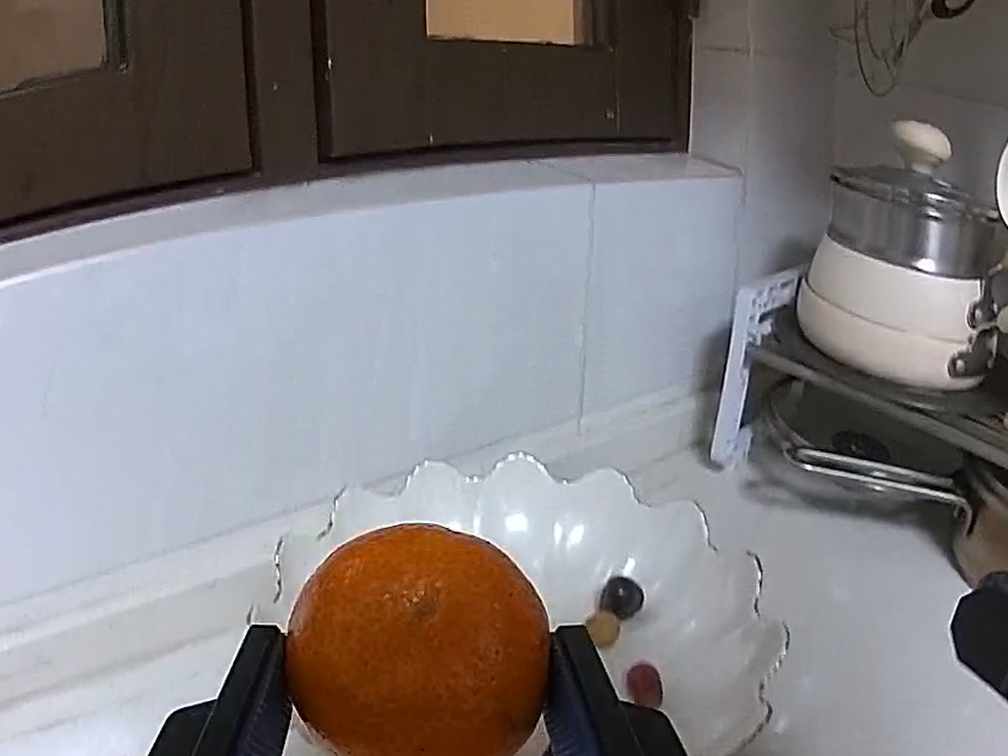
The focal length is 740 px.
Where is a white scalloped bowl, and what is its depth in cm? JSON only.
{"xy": [587, 532], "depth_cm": 47.3}
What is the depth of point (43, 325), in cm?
33.4
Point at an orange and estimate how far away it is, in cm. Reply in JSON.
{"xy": [420, 634], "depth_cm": 10.5}
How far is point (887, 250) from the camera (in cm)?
42.9
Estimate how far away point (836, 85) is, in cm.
55.5
